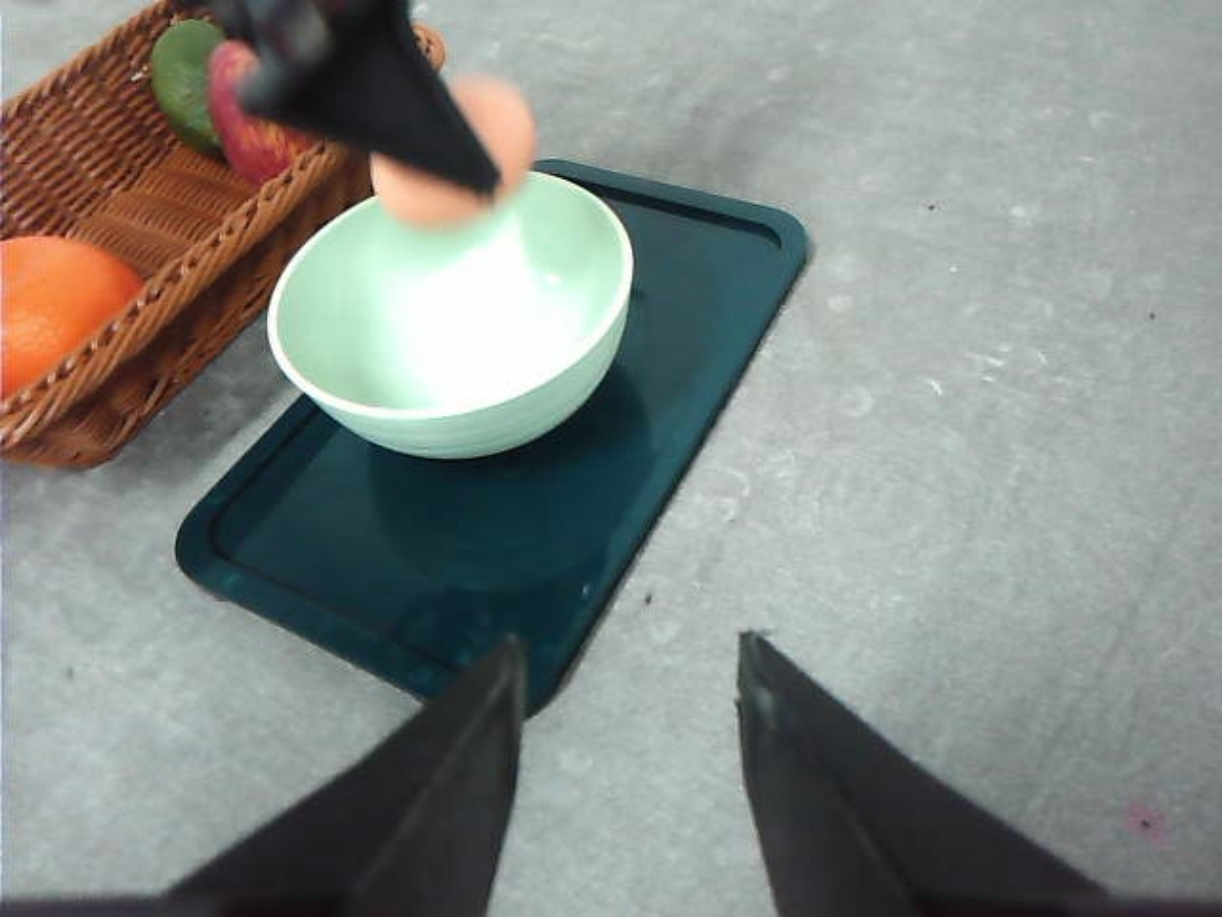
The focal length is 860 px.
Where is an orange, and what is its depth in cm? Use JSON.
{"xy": [65, 287], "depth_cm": 33.6}
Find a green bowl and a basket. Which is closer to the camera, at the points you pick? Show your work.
Green bowl: at (447, 342), depth ≈ 36.5 cm
Basket: at (96, 167), depth ≈ 45.4 cm
Depths: 36.5 < 45.4
Answer: green bowl
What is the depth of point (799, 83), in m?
0.48
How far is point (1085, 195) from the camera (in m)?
0.40
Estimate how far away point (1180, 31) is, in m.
0.47
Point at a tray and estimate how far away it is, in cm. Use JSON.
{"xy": [401, 562], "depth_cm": 31.5}
